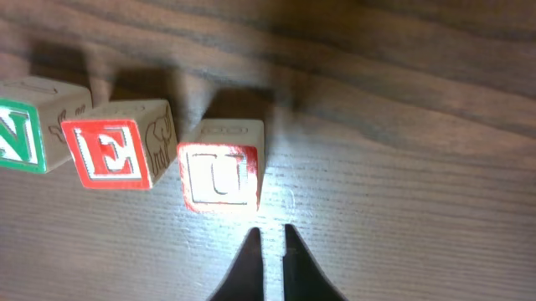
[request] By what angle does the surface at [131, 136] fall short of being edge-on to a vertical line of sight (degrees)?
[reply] 90 deg
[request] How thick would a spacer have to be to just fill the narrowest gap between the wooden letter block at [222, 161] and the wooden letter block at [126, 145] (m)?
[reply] 0.011 m
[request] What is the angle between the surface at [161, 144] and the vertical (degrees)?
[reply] 1 deg
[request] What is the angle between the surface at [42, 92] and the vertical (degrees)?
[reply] 2 deg
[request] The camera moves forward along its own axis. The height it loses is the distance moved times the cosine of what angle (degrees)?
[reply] 24 deg
